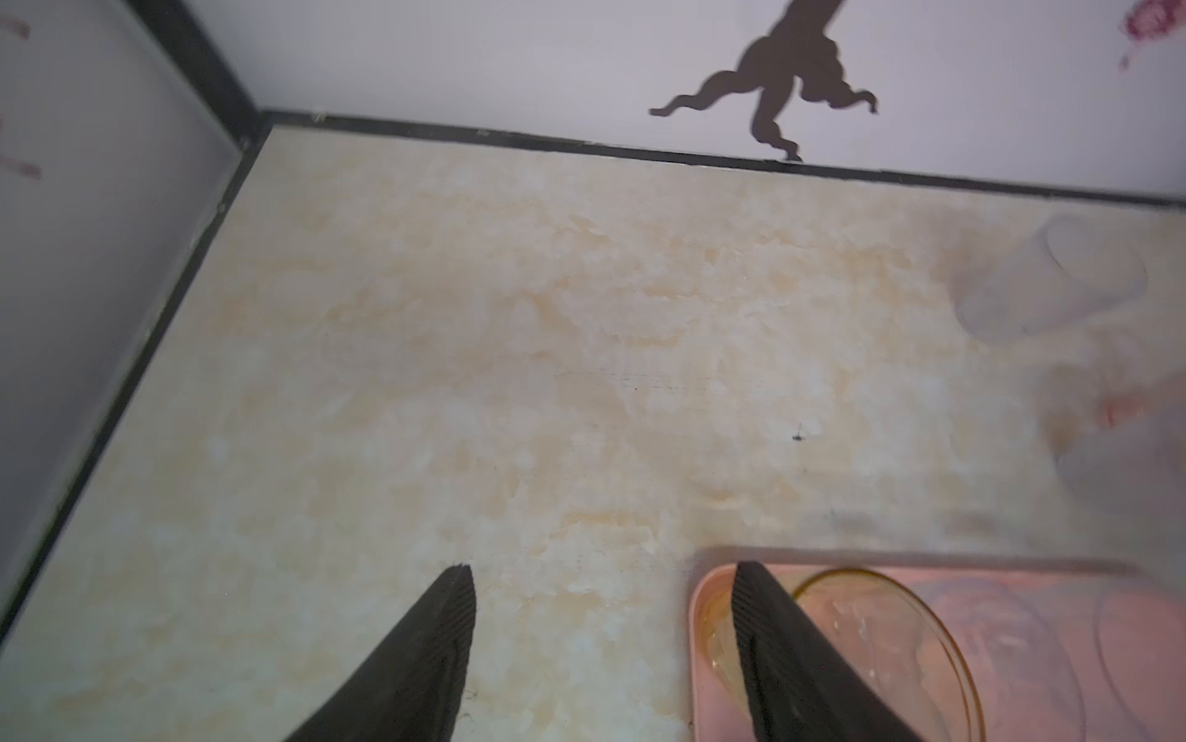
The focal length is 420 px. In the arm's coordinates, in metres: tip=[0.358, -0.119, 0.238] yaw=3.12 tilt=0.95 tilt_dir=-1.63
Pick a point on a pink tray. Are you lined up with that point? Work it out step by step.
Pink tray: pixel (1068, 637)
Going straight down, the gripper lands at: (578, 589)
Error right in the image ≈ 0.353 m
Error up in the image ≈ -0.032 m
Image right, in the arm's axes = (cos(yaw), sin(yaw)) = (cos(3.12), sin(3.12)) = (-1.000, 0.022)
Image up, in the arm's axes = (-sin(yaw), cos(yaw)) = (-0.022, -1.000)
Move = error right * image right + error up * image up = 0.353 * (-1.000, 0.022) + (-0.032) * (-0.022, -1.000) = (-0.352, 0.040) m
Goal = tip + move = (0.358, -0.119) + (-0.352, 0.040) = (0.006, -0.079) m
Distance to move = sqrt((-0.352)^2 + 0.040^2) = 0.354 m
Lined up (within 0.02 m)? 0.354 >= 0.02, so no
